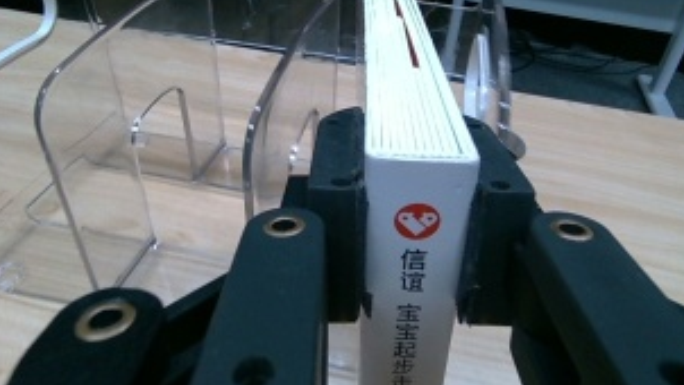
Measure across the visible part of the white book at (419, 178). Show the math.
Physical size ~ 1.7 cm
Opposite edges: (366, 178), (477, 179)
Size in the image = sqrt((477 - 366)**2 + (179 - 178)**2) = 111 px
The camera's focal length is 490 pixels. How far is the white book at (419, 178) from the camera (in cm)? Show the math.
Distance from the camera = focal length * physical size / size in the image = 490 * 1.7 / 111 = 7.5 cm
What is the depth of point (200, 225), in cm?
29.2
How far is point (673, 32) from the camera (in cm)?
161.4
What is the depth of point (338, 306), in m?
0.082
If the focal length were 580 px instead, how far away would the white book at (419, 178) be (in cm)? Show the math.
Distance from the camera = focal length * physical size / size in the image = 580 * 1.7 / 111 = 8.9 cm
